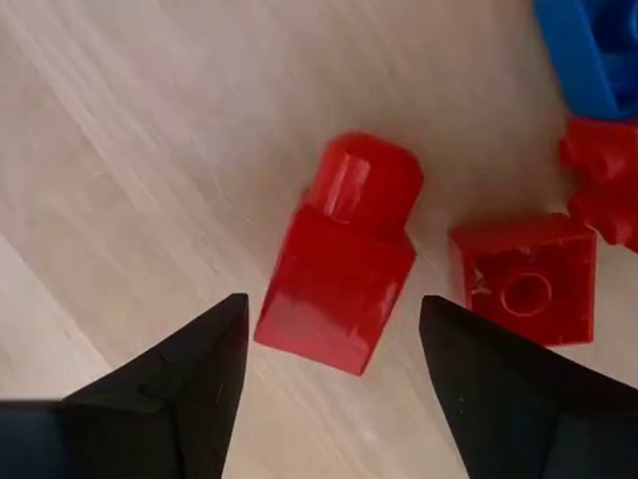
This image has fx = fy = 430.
**Trimming the picture from its left side, which would disappear sooner: the red block at (347, 252) or the blue block at (634, 47)?
1: the red block 2: the blue block**
1

**If an outpainting tool extended the scene outward past the blue block at (634, 47), away from the red block at (347, 252), which border would grow, right or left?
1: left 2: right**
2

**In pixel coordinates with the origin at the top-left and y increasing downward, which has the smaller y value: the red block at (347, 252) or the blue block at (634, 47)?
1: the blue block 2: the red block**
1

